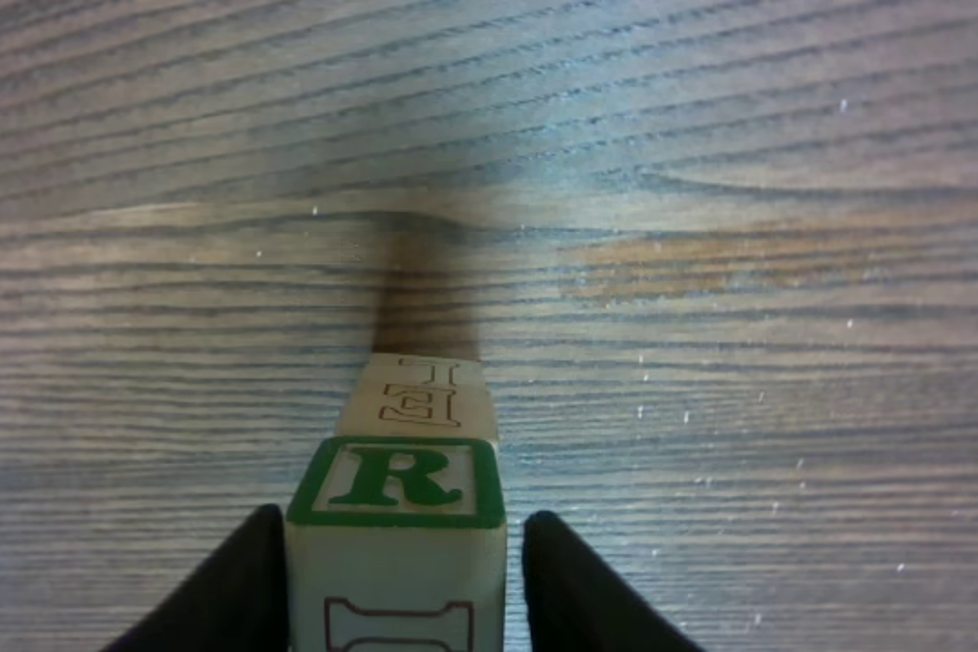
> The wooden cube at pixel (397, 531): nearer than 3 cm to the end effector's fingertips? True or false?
true
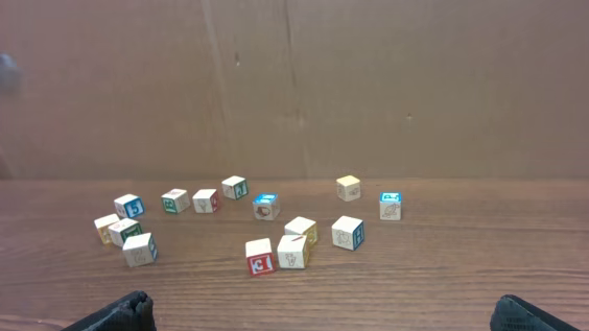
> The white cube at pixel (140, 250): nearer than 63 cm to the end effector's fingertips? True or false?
true
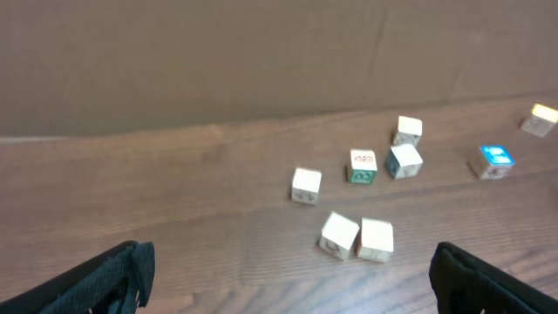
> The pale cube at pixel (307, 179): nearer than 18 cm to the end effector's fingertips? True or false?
false
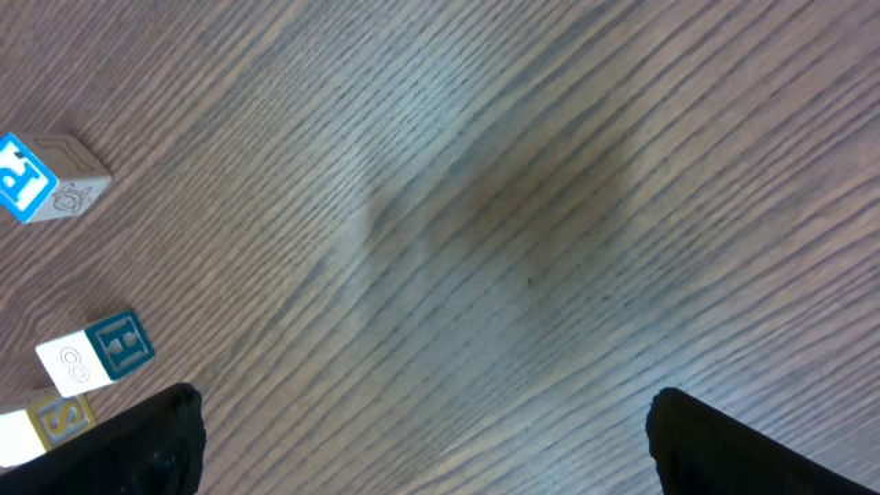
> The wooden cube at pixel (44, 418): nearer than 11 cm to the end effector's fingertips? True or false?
false
